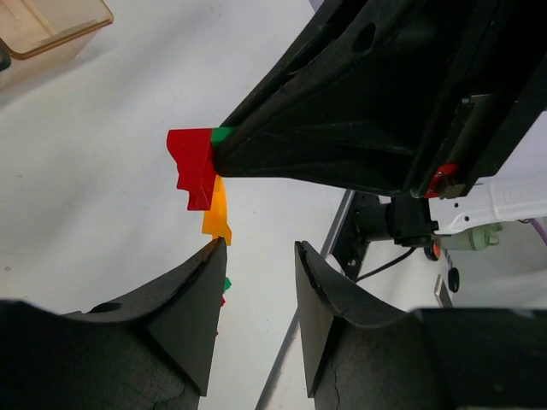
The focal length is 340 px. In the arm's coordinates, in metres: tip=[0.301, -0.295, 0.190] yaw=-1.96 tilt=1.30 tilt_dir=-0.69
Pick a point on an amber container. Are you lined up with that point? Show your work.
Amber container: pixel (51, 26)
Going straight down, the gripper lands at: (101, 270)
Error right in the picture ≈ -0.070 m
Error up in the picture ≈ 0.186 m
Picture right, in the arm's axes = (cos(yaw), sin(yaw)) = (cos(-1.96), sin(-1.96)) = (-0.379, -0.925)
Picture up, in the arm's axes = (-sin(yaw), cos(yaw)) = (0.925, -0.379)
Move = error right × picture right + error up × picture up = -0.070 × (-0.379, -0.925) + 0.186 × (0.925, -0.379) = (0.199, -0.006) m
Target = tip + move = (0.301, -0.295) + (0.199, -0.006) = (0.500, -0.301) m
Length of the move = √(0.199² + (-0.006)²) = 0.199 m
Lined up (within 0.02 m)? 0.199 ≥ 0.02, so no
